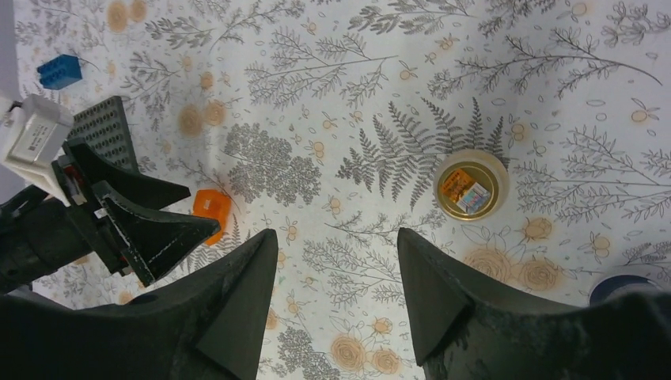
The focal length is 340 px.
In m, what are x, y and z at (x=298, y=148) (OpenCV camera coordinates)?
(-0.042, -0.048, 0.361)

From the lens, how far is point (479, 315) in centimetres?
6.4

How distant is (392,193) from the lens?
0.326 metres

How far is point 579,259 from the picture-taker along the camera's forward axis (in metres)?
0.272

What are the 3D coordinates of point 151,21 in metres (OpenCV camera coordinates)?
(-0.233, -0.214, 0.421)

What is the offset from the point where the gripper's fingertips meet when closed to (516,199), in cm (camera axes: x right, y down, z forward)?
(14.9, -1.3, 13.5)

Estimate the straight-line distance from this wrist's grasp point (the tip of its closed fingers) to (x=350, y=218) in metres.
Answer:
0.199

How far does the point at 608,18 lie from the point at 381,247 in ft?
0.832

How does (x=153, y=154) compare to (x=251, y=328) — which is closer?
(x=251, y=328)

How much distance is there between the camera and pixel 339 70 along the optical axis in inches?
13.08

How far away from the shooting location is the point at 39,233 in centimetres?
26.4

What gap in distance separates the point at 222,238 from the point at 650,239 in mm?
411

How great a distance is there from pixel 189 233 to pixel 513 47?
0.323 metres

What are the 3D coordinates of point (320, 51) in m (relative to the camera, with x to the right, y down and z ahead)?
(-0.018, -0.140, 0.337)

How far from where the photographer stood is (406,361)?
0.343m

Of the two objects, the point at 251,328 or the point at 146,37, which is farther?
the point at 146,37

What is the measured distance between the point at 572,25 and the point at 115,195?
366mm

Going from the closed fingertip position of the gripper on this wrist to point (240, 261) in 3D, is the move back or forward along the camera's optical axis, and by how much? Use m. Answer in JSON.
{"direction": "back", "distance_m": 0.046}

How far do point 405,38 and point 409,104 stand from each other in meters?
0.059

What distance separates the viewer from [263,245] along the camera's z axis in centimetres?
12.4

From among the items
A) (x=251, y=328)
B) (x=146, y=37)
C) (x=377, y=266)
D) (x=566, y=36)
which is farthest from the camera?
(x=146, y=37)

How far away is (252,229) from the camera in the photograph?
39.9 cm

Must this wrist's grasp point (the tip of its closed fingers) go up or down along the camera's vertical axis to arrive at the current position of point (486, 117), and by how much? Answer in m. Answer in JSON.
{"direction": "up", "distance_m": 0.082}

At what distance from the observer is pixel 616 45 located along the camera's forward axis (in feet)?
0.806

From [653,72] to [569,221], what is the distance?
4.67 inches

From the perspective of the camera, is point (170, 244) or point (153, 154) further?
point (153, 154)

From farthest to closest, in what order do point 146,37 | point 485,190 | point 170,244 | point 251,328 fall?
point 146,37
point 170,244
point 485,190
point 251,328
